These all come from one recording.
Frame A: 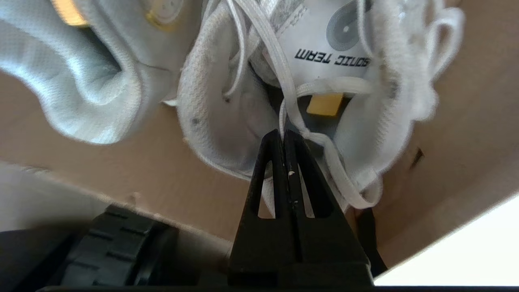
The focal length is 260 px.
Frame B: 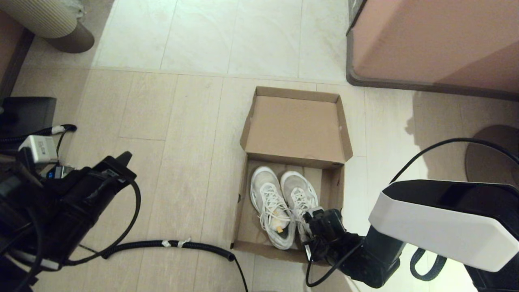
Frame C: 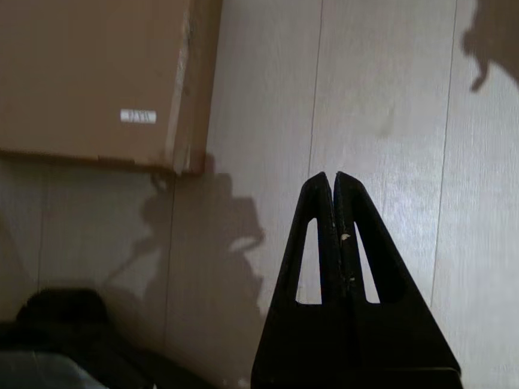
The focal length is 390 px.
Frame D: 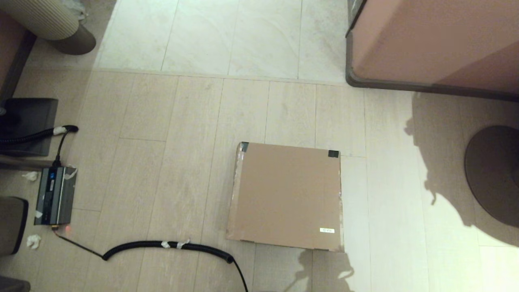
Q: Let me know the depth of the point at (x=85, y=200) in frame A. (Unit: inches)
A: The z-distance from the camera to the point at (x=85, y=200) in frame A is 14.3 inches.
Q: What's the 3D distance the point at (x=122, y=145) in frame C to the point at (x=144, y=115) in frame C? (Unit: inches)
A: The distance from the point at (x=122, y=145) in frame C to the point at (x=144, y=115) in frame C is 1.8 inches.
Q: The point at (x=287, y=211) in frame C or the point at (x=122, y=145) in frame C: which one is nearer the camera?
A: Weighing the point at (x=287, y=211) in frame C against the point at (x=122, y=145) in frame C for camera distance, the nearer is the point at (x=122, y=145) in frame C.
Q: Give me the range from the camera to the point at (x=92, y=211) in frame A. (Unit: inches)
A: The range from the camera to the point at (x=92, y=211) in frame A is 14.5 inches.
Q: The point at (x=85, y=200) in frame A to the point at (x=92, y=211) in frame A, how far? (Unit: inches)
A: A straight line from the point at (x=85, y=200) in frame A to the point at (x=92, y=211) in frame A would be 0.7 inches long.
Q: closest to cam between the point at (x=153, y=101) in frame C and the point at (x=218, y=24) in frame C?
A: Of the two, the point at (x=153, y=101) in frame C and the point at (x=218, y=24) in frame C, the one nearest the camera is the point at (x=153, y=101) in frame C.
